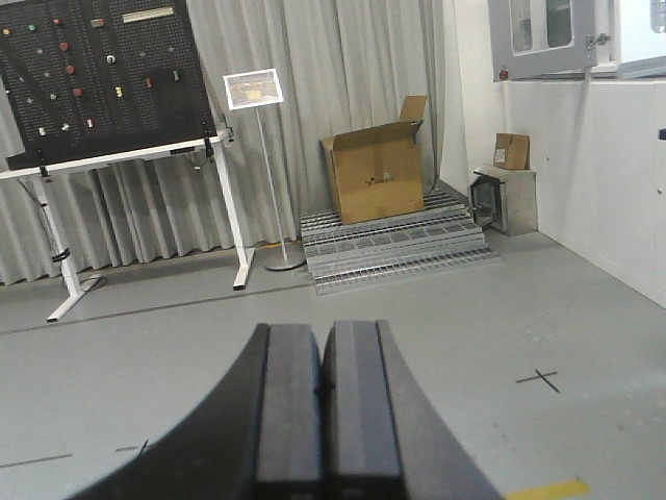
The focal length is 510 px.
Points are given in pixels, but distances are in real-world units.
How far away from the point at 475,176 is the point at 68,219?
8.939 feet

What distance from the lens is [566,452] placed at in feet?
4.44

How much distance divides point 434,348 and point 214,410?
6.446ft

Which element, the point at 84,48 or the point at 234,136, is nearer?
the point at 84,48

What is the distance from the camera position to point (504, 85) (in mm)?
3123

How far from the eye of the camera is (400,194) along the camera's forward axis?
2935 millimetres

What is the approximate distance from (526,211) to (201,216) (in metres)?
2.05

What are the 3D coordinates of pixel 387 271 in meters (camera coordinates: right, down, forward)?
(0.351, 0.232, 2.708)

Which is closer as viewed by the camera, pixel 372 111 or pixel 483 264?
pixel 483 264

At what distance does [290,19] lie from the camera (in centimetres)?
321.3

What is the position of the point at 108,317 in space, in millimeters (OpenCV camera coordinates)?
(-1135, 480, 2760)

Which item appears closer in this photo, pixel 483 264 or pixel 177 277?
pixel 483 264

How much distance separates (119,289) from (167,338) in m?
0.94

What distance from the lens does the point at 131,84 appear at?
8.507 feet

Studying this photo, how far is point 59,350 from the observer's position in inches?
96.77

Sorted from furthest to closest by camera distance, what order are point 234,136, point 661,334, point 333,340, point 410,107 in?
point 234,136 → point 410,107 → point 661,334 → point 333,340

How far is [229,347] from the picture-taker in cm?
220.8

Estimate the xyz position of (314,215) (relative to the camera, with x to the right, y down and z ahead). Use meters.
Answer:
(-0.042, -0.081, 3.381)

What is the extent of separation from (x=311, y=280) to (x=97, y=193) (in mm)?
1611

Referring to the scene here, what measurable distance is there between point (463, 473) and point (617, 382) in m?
1.81

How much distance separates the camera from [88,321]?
2752 mm

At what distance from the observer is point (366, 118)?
3.44 meters

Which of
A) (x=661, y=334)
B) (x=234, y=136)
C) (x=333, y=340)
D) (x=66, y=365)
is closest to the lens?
(x=333, y=340)
